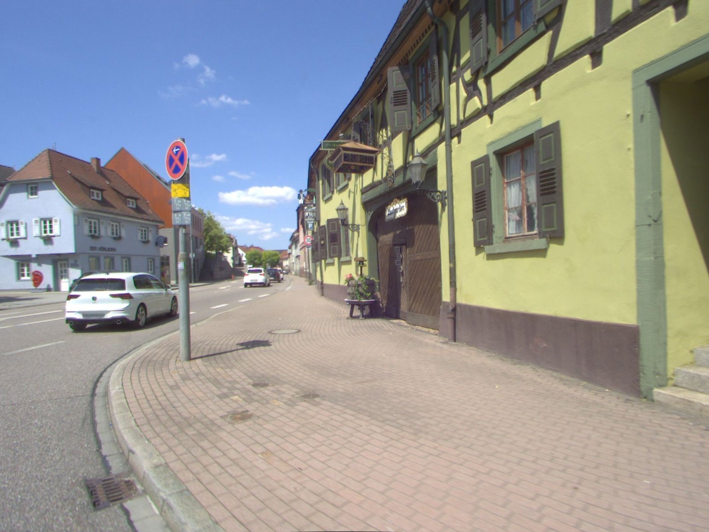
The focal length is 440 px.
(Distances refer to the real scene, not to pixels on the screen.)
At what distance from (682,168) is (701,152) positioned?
29 centimetres

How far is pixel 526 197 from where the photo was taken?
6466mm

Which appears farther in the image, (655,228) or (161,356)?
(161,356)

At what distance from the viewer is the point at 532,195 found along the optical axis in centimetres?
639

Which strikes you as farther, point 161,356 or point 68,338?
point 68,338

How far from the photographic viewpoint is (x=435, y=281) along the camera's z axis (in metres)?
9.69

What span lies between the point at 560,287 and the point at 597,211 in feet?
3.44

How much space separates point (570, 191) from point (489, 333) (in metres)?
2.57

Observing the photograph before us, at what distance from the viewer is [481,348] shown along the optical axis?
7.30 meters

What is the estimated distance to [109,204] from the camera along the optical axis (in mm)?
34266

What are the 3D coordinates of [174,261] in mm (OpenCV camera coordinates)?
(-19826, -441, 47472)

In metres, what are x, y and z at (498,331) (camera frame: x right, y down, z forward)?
(2.24, 0.98, 6.80)

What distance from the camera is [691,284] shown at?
15.0 feet

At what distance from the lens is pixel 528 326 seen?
20.1 feet

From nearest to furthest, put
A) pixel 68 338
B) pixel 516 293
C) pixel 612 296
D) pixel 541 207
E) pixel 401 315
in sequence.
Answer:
pixel 612 296, pixel 541 207, pixel 516 293, pixel 68 338, pixel 401 315

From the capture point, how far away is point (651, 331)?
14.6ft

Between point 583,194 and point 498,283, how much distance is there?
1995mm

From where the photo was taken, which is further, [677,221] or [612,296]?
[612,296]

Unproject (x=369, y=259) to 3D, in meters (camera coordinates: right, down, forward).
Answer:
(0.44, -0.19, 13.16)

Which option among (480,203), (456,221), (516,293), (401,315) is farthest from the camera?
(401,315)

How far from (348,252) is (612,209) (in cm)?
1052

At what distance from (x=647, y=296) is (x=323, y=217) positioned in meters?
14.9

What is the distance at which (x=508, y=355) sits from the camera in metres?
6.59
